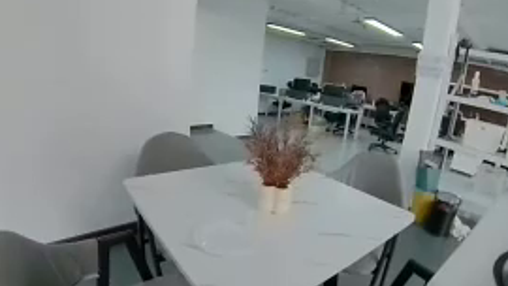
The span of the plant from edge to edge is 0.174 meters.
